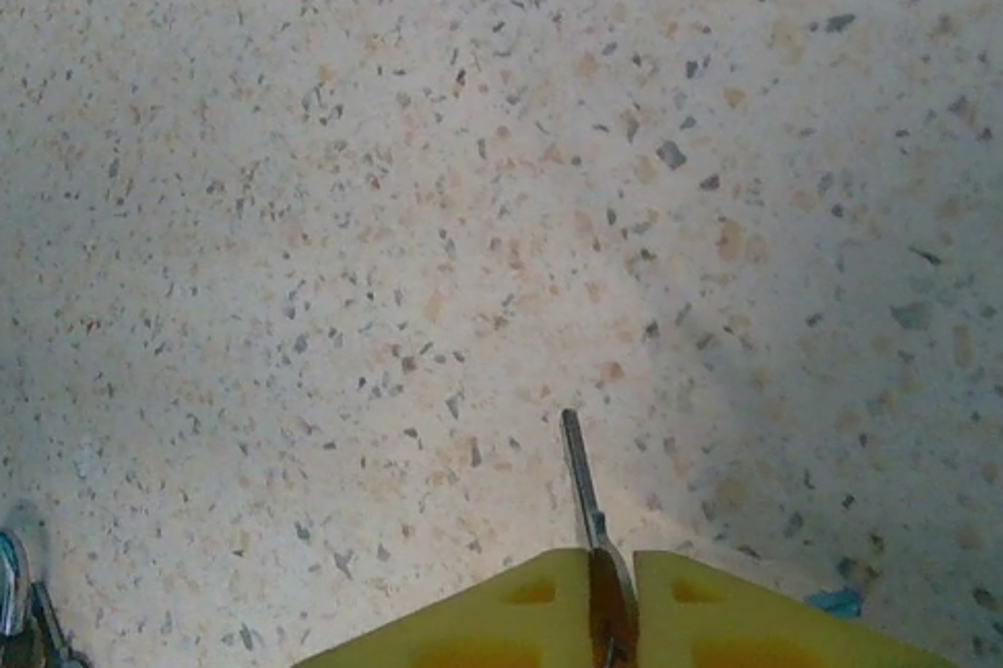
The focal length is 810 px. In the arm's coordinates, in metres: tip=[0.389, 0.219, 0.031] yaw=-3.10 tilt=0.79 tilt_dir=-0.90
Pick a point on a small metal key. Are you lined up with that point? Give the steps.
Small metal key: pixel (580, 473)
Spot straight below the gripper: (688, 568)
Gap right in the picture ≈ -0.015 m
Gap up in the picture ≈ 0.013 m
Picture right, in the arm's axes = (cos(yaw), sin(yaw)) = (cos(-3.10), sin(-3.10)) = (-0.999, -0.042)
Picture up, in the arm's axes = (-sin(yaw), cos(yaw)) = (0.042, -0.999)
Move = gap right · picture right + gap up · picture up = -0.015 · (-0.999, -0.042) + 0.013 · (0.042, -0.999) = (0.016, -0.012) m
New position = tip + move = (0.389, 0.219) + (0.016, -0.012) = (0.405, 0.207) m
Distance to move = √(0.016² + (-0.012)²) = 0.02000 m
Lined up (within 0.02 m)? 0.02000 ≥ 0.02, so no
